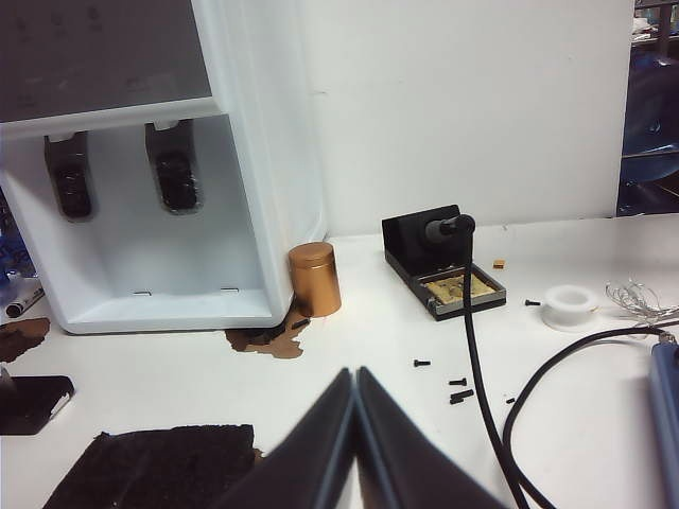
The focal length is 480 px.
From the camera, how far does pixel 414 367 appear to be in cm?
39.4

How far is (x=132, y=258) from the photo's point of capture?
511 mm

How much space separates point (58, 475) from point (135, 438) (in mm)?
77

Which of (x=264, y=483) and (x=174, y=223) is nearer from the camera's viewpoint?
(x=264, y=483)

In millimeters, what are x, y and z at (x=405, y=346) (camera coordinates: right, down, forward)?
(53, 81, 422)

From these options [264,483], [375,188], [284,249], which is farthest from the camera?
[375,188]

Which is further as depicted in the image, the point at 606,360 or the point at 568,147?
the point at 568,147

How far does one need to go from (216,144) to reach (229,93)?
0.06m

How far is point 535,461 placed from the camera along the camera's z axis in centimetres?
29.8

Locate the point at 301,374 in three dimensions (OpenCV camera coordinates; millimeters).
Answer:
(-36, 102, 404)

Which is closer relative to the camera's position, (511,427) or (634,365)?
(511,427)

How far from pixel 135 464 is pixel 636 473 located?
295 millimetres

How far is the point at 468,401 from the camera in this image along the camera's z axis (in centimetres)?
35.2

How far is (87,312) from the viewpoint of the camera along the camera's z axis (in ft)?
1.71

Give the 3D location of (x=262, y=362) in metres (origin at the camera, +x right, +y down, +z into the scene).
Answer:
(-0.073, 0.096, 0.426)

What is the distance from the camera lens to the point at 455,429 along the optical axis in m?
0.33

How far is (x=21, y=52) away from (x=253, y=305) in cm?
28.4

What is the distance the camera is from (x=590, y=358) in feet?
1.23

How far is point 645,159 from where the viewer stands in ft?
3.61

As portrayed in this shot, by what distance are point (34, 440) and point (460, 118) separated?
0.54m

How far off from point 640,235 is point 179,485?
1.765ft

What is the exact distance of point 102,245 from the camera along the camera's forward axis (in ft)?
1.66

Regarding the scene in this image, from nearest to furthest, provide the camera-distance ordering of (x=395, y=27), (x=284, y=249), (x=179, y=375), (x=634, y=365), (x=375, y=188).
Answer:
1. (x=634, y=365)
2. (x=179, y=375)
3. (x=284, y=249)
4. (x=395, y=27)
5. (x=375, y=188)
